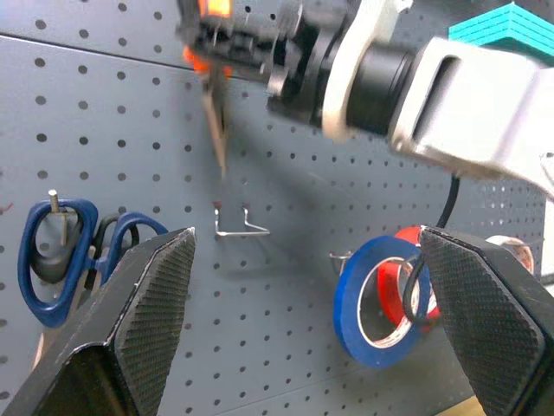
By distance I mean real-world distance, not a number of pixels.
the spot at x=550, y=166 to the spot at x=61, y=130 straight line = 28.2 centimeters
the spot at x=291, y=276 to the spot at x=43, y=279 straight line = 20.4 centimeters
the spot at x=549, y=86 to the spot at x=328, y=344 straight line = 30.7 centimeters
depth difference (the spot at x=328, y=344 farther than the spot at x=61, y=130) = 12.7 centimeters
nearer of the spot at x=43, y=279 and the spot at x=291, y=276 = The spot at x=43, y=279
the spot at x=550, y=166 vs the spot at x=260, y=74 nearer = The spot at x=550, y=166
